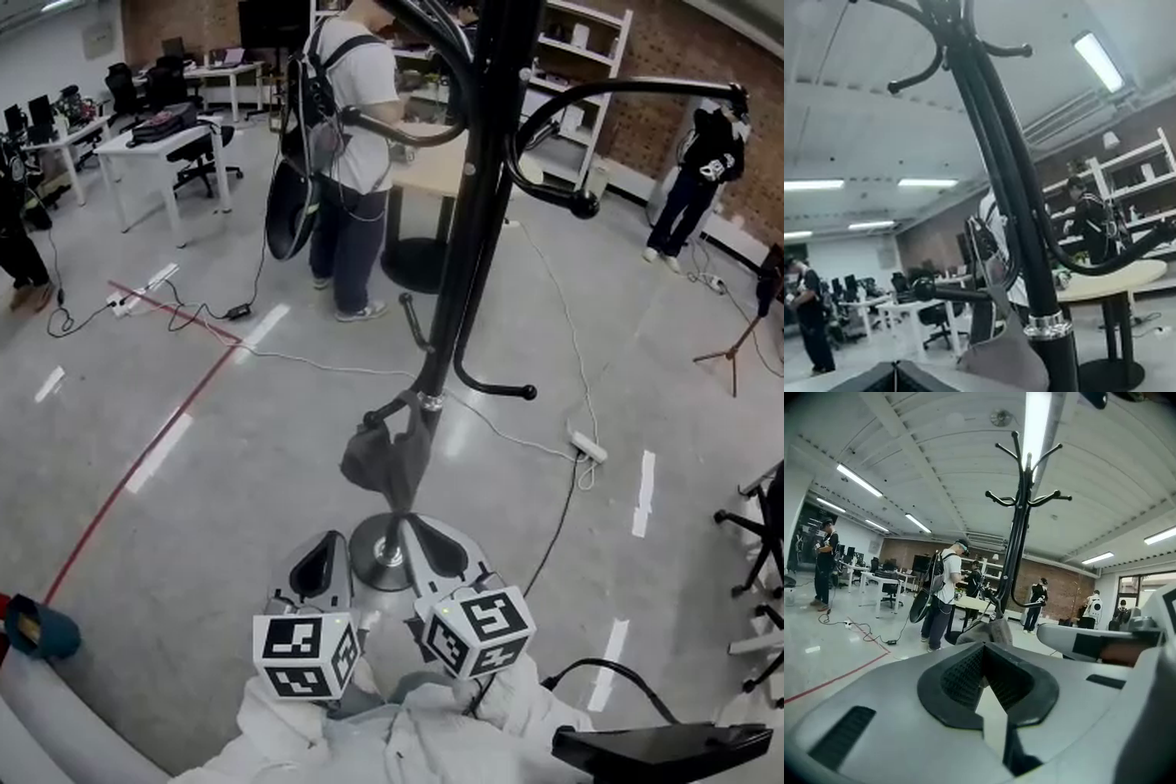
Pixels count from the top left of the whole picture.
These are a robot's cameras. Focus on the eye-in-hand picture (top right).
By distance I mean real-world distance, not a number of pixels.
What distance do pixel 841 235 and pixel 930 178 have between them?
254.3 cm

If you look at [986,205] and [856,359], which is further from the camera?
[856,359]

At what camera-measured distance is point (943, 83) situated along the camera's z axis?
2.65 m

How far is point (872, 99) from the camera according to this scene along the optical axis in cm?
231.7

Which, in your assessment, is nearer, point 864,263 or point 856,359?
point 856,359

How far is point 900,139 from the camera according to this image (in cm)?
334.4

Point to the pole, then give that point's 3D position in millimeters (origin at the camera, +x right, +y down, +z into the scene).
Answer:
(991, 138), at (14, -65, 295)

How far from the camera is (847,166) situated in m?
3.45

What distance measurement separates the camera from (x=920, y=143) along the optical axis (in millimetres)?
3623

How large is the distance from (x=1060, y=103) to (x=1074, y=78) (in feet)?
1.76

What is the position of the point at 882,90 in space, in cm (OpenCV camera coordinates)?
(-91.7, -111.1, 236.9)

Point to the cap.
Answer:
(1011, 356)

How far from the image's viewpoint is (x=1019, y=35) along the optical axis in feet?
7.68

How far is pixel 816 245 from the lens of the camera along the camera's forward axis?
178.43 inches

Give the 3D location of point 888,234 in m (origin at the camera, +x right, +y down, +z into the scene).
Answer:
(-2.133, 0.884, 5.642)

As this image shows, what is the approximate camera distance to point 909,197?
5086 millimetres

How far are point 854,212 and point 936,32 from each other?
503.9 cm

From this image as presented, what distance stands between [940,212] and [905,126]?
2699 millimetres

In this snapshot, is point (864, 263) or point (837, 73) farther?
point (864, 263)
